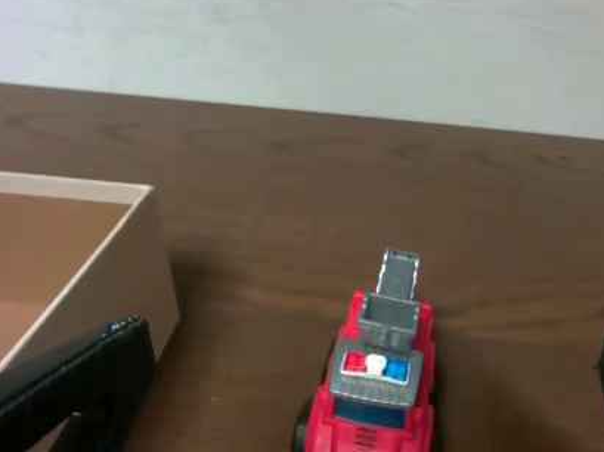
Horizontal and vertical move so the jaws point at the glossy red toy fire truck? Move the gripper 0.1 inches to the left and 4.3 inches down.
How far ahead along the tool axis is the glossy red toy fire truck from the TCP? Roughly 3.1 inches.
